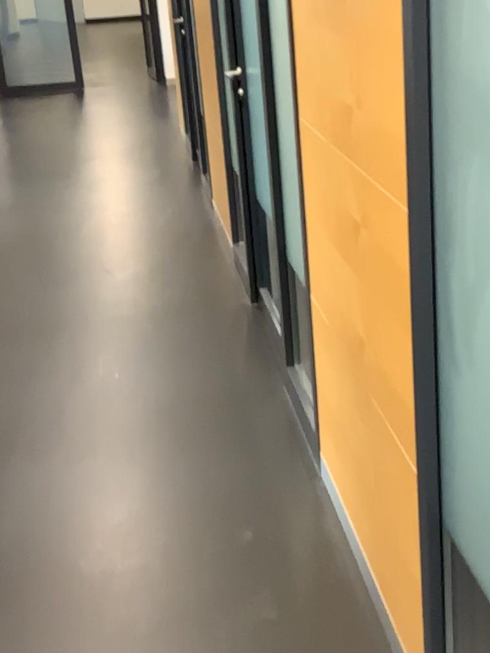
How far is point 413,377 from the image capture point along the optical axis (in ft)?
5.98

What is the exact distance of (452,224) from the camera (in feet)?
5.04

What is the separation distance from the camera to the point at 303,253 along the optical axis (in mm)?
2673

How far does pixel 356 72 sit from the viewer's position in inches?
75.6

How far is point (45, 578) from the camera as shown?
104 inches

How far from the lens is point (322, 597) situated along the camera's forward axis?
2.45 m

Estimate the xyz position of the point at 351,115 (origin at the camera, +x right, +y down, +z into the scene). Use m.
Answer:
(0.21, -0.43, 2.01)

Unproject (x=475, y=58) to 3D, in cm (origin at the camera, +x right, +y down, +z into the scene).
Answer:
(31, -36, 133)

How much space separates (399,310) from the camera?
1841 millimetres

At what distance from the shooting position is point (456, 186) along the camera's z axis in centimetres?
149

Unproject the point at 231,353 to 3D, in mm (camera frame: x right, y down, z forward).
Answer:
(-48, 104, 3903)

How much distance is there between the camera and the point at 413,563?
203cm

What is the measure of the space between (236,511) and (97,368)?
1.21 metres
